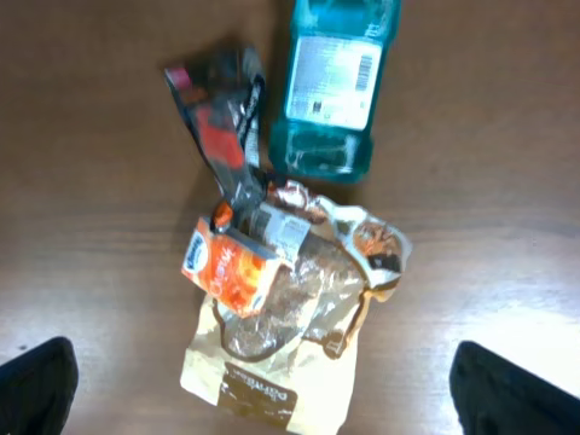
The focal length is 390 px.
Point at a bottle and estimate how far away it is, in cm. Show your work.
Pixel: (342, 29)
Edge pixels: (287, 77), (378, 93)
Size in the image = √((378 − 287)² + (93 − 77)²) = 92 px
Physical size ≈ 6.4 cm
Distance from the camera = focal length × physical size ÷ size in the image = 390 × 6.4 ÷ 92 = 27.1 cm
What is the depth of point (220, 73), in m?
0.309
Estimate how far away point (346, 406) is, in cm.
32.8
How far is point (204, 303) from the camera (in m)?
0.358
